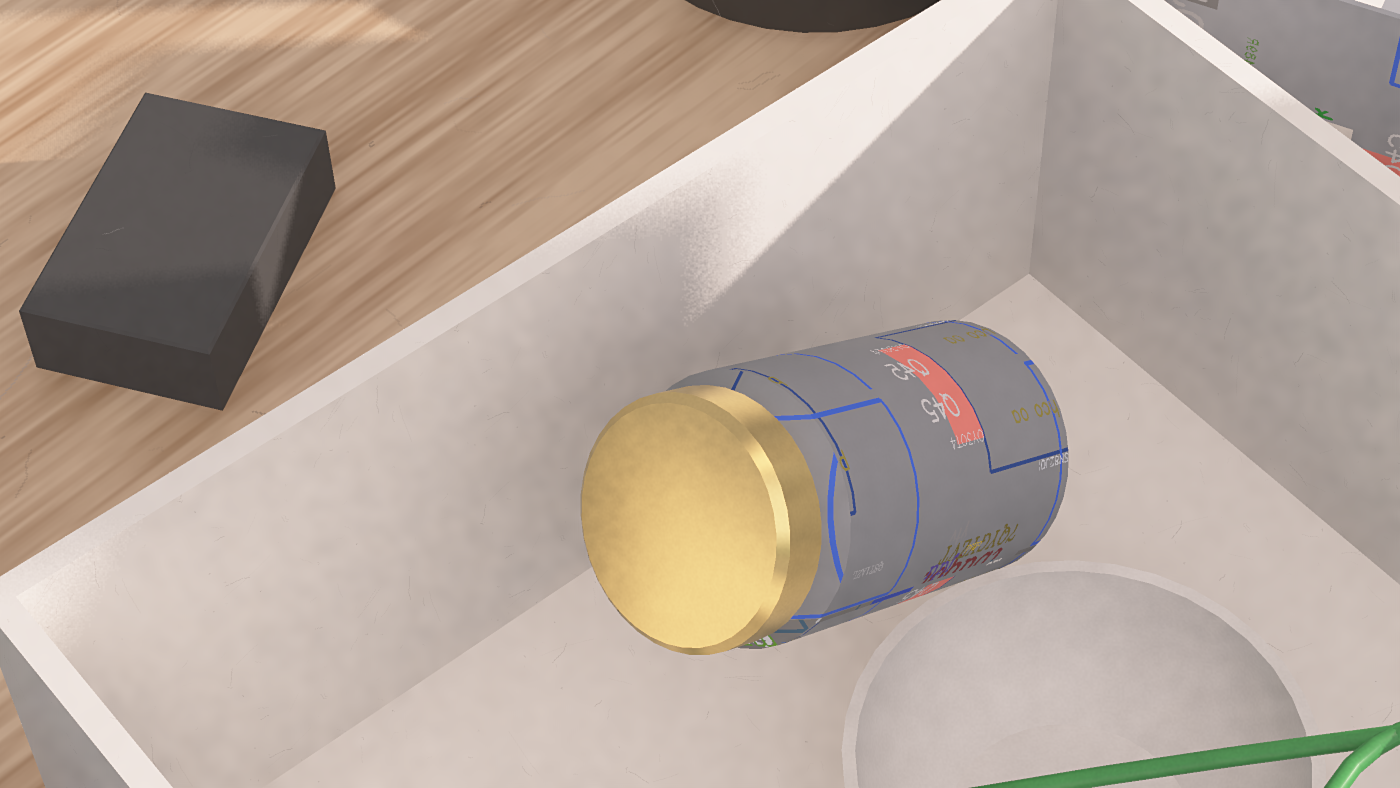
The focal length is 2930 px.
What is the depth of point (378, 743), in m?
0.699
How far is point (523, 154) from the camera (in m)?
0.821
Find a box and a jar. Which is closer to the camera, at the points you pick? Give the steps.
Box: at (180, 251), depth ≈ 76.8 cm
Jar: at (822, 485), depth ≈ 60.9 cm
Compare the depths: 60.9 < 76.8
Answer: jar
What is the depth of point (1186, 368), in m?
0.748
